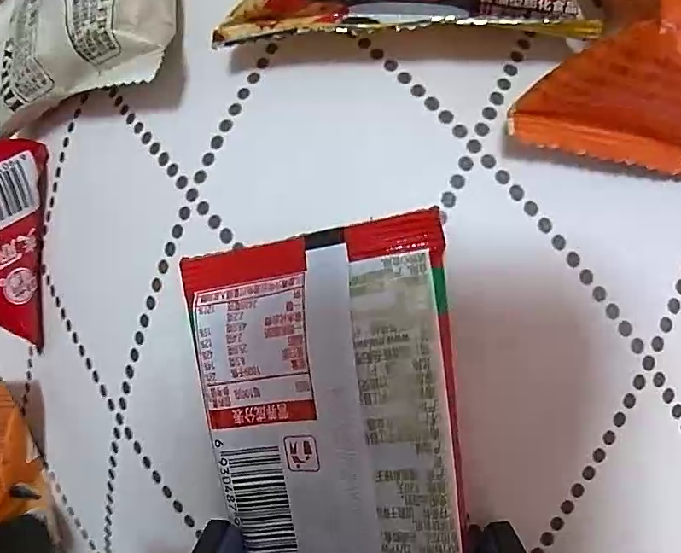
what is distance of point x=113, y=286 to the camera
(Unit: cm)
Around 12.7 centimetres.
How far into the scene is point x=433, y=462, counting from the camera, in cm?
Roughly 9.3 centimetres from the viewpoint.
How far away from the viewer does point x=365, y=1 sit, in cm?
About 10.9 centimetres from the camera.
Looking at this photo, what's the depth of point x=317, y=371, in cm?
10.0 centimetres, roughly.
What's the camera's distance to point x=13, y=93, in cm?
14.3 centimetres, roughly.
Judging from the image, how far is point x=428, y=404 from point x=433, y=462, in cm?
I get 1.1 centimetres.
